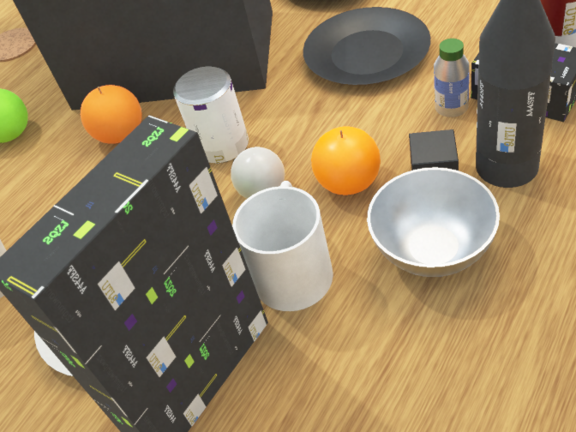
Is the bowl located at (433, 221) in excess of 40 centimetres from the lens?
yes
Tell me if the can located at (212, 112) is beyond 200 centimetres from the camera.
no
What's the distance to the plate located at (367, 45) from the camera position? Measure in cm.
about 105.2 centimetres
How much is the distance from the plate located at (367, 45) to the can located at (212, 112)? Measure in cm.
about 30.5 centimetres
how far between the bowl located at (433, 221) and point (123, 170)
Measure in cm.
about 39.9 centimetres
